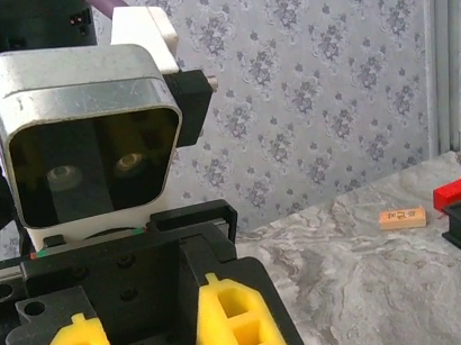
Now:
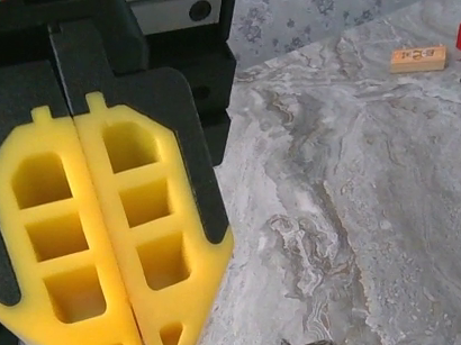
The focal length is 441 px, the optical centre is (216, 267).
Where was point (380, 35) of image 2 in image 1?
[367, 199]
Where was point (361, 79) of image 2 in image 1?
[355, 236]
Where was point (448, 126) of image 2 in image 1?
[437, 274]
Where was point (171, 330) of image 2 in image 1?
moved
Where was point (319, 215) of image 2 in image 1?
out of view
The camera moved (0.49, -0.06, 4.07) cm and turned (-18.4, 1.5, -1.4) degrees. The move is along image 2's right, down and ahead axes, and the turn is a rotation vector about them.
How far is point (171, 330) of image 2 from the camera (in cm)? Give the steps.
In image 1: it moved, so can't triangulate
Estimated depth ≈ 9.2 cm
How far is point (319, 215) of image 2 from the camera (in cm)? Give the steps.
In image 1: out of view, so can't triangulate
Estimated depth ≈ 43.4 cm
